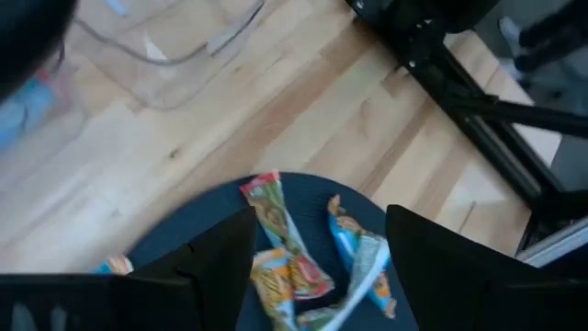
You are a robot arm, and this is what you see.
From where the picture was taken, the point at (x=193, y=233) is about 11.0 inches away.
The estimated distance from the point at (x=518, y=256) to the point at (x=3, y=202) is 23.6 inches.
From the viewpoint, the point at (x=518, y=256) is farther than the point at (x=3, y=202) by approximately 7.7 inches.
The point at (x=57, y=166) has a depth from the camera of 10.0 inches.
